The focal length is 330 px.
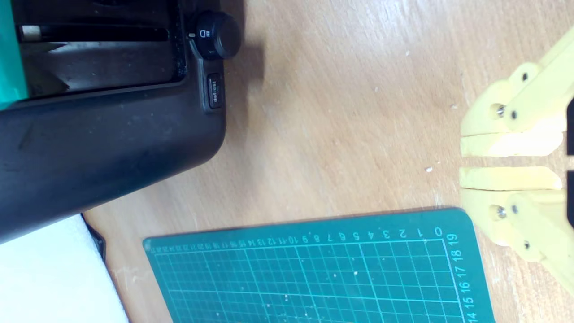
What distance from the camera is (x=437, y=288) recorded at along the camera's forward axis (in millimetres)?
295

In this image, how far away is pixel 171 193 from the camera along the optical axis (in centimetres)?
45.6

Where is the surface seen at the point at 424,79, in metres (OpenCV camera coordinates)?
(0.114, -0.071, 0.258)

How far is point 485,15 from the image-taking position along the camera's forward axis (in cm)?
22.8

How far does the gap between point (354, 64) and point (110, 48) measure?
7.34 inches

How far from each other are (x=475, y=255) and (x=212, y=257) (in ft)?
1.002

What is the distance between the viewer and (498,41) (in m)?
0.229

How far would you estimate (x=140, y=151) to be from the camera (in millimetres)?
253

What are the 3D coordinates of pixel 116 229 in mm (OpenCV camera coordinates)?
(-267, 97, 556)

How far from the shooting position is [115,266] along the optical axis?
0.588 meters

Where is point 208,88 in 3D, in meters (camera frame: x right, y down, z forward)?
(-0.061, -0.074, 0.295)

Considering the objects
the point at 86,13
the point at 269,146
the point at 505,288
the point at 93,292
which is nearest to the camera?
the point at 86,13

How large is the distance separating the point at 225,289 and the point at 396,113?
1.037ft

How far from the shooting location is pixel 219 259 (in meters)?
0.437

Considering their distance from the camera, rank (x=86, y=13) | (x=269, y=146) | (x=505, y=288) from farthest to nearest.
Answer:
(x=269, y=146) > (x=505, y=288) > (x=86, y=13)

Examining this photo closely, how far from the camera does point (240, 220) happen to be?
1.316 feet

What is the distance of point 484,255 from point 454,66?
150 mm

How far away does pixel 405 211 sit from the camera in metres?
0.293

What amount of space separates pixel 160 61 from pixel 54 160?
0.338 ft

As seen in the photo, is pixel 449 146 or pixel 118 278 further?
pixel 118 278

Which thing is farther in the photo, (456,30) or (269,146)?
(269,146)

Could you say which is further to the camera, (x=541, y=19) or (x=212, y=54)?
(x=212, y=54)

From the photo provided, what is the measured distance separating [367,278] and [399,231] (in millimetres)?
64
